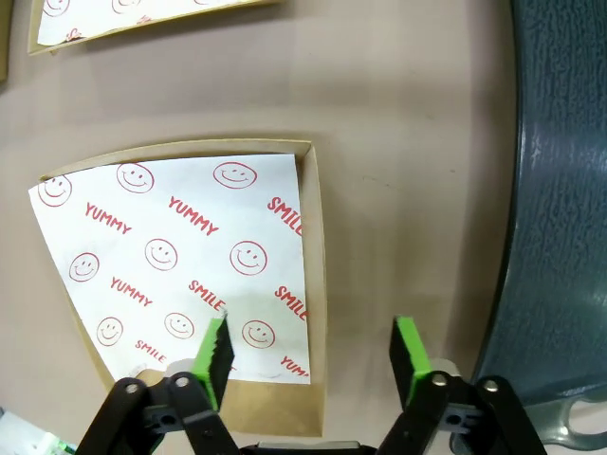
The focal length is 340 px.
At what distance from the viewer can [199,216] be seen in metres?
0.149

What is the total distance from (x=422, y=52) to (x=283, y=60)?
0.059 meters

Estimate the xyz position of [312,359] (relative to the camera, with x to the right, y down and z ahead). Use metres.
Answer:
(0.004, 0.067, 0.178)

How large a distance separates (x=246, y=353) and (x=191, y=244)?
69 mm

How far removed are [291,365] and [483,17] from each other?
0.198 meters

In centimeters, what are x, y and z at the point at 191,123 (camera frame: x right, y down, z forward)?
(-5.1, -5.1, 14.4)

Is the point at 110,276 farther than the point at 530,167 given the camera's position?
Yes

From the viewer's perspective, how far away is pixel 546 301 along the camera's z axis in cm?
14.7

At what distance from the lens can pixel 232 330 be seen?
17.7 centimetres

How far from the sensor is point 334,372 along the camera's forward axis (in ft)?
0.589

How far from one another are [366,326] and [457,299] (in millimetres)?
48

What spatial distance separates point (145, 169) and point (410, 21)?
5.01 inches

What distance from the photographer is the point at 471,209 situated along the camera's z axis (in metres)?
0.143

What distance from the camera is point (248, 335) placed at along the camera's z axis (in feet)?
0.580

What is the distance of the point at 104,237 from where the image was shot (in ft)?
0.480

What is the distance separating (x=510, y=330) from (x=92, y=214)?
216 millimetres

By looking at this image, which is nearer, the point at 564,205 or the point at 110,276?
the point at 564,205

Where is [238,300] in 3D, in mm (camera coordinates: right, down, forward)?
(-34, 33, 170)

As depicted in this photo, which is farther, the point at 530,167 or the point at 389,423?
the point at 389,423

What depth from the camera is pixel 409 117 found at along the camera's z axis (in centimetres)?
13.4

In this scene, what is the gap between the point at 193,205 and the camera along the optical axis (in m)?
0.146
